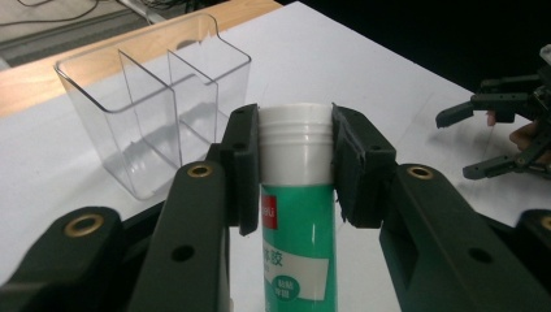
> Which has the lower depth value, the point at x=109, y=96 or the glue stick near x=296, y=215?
The glue stick near x=296, y=215.
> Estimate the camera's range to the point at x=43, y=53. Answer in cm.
Estimated at 124.1 centimeters.
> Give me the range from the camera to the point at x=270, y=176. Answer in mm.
Around 100 millimeters.
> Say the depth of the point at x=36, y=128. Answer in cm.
About 26.2 centimeters from the camera.
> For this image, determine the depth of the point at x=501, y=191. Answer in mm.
Maybe 321 millimeters.
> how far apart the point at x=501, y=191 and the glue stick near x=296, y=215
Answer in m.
Straight line: 0.338 meters.
